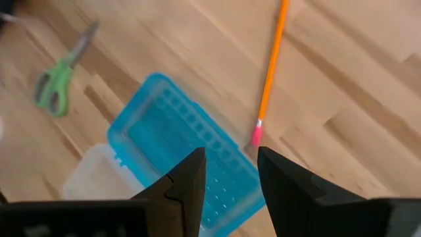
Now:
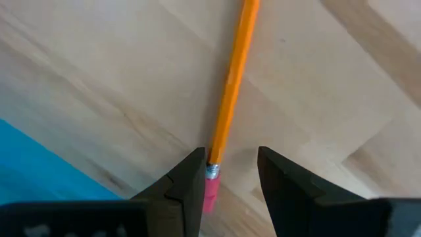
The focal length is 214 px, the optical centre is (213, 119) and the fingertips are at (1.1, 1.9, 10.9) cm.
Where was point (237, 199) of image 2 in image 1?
[273, 141]
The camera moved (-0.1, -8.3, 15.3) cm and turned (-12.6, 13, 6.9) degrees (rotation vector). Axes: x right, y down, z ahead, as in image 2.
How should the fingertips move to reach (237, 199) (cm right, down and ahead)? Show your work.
In image 1: (273, 141)
Lens distortion: small
With the camera's turn undone = (273, 141) rotated by (12.6, -13, -6.9) degrees = (222, 89)
Shift in y = 89 − 199 = -110 px
Pixels from centre = 89 − 119 = -30 px
Depth = (focal length × move down − pixels from centre × move ahead) ÷ shift = (214 × (-8.3) − (-30) × 15.3) ÷ (-110) = (-1776.2 − (-459)) ÷ (-110) = -1317.2 ÷ (-110) = 12.0 cm
Right of the camera = (x − centre x) × depth ÷ focal length = (237 − 213) × 12.0 ÷ 214 = 1.3 cm
Down from the camera = (y − centre y) × depth ÷ focal length = (199 − 119) × 12.0 ÷ 214 = 4.5 cm
Offset = (right, down, depth) − fingertips = (1.3, 4.5, 12.0) − (1.1, 1.9, 10.9) = (0.2, 2.6, 1.1) cm
Would the fingertips close on that exact spot? no
